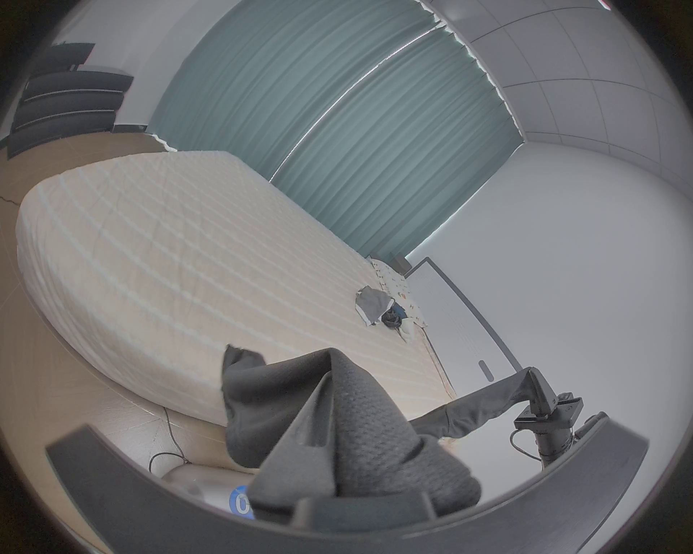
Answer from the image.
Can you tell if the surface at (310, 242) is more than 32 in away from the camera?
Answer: yes
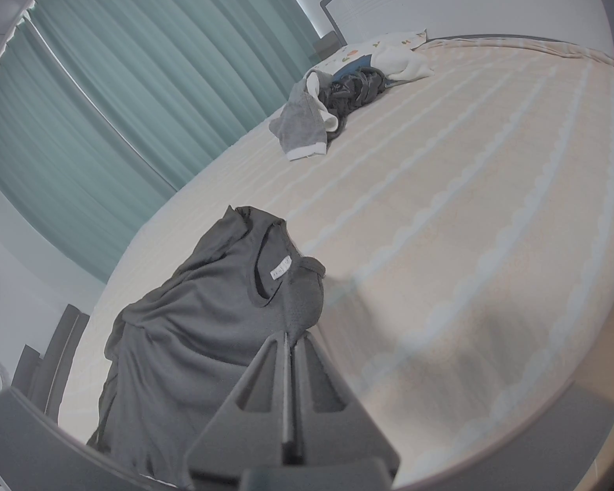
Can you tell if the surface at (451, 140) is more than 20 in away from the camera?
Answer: no
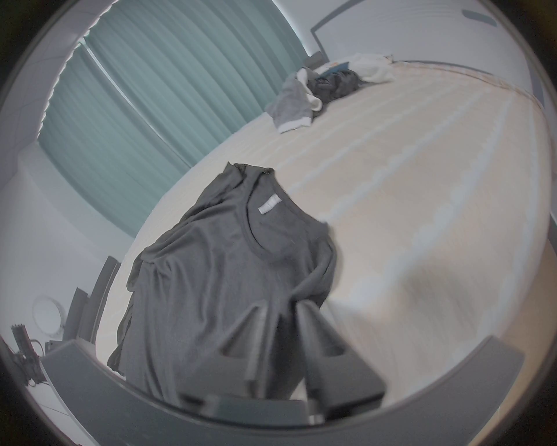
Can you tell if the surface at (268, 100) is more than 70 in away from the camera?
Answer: no
